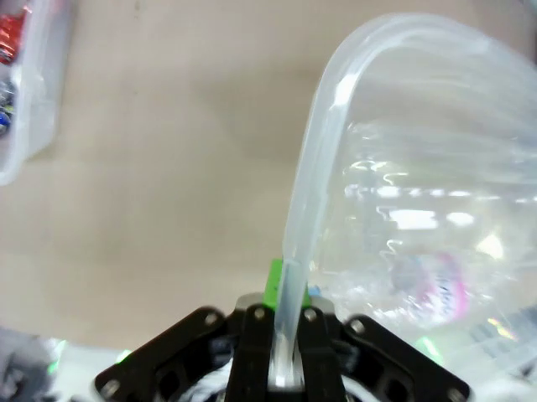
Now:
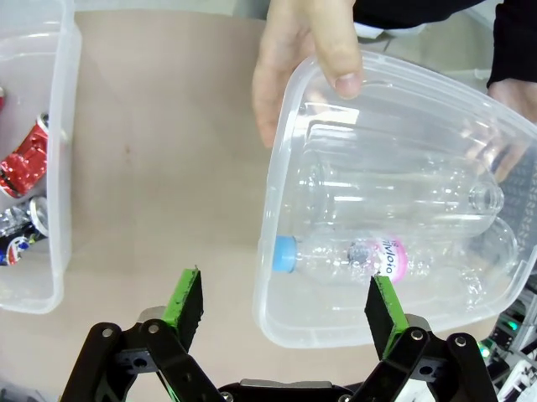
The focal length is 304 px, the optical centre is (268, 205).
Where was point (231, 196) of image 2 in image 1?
[258, 61]
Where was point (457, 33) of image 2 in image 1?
out of view
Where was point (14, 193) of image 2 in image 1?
out of view
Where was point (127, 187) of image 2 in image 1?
[130, 48]
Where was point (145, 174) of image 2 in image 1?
[154, 33]
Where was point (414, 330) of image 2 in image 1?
on the gripper
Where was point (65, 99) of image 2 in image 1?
out of view
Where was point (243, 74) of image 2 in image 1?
out of view
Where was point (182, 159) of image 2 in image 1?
[200, 16]
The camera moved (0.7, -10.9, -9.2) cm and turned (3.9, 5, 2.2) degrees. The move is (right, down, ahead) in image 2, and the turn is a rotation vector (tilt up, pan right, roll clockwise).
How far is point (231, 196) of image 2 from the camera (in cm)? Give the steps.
Same point in image 1: (258, 61)
Lens distortion: too large to triangulate
Depth ≈ 37.2 cm
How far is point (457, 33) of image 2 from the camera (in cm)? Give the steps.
Same point in image 1: out of view, so can't triangulate
Depth ≈ 134.4 cm
